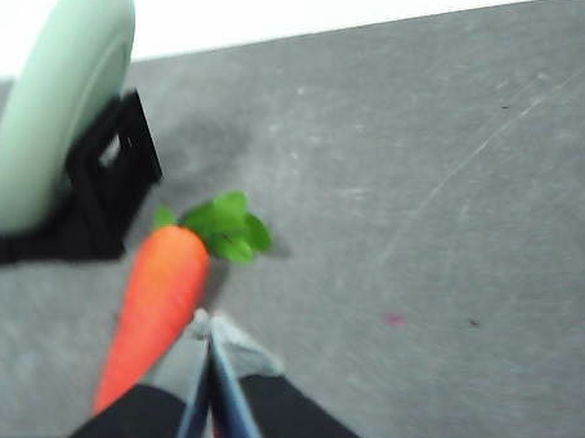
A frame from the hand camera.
Where would the carrot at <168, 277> land, top or bottom, once the image is given a quarter-turn clockwise? -> Top.
If someone blew on the carrot from the side facing away from the middle of the photo, which way would it drift in the image, left or right? -> Right.
To reach the plate at <76, 66> from the image centre, should the gripper move away from or towards the image's left edge? -> Towards.
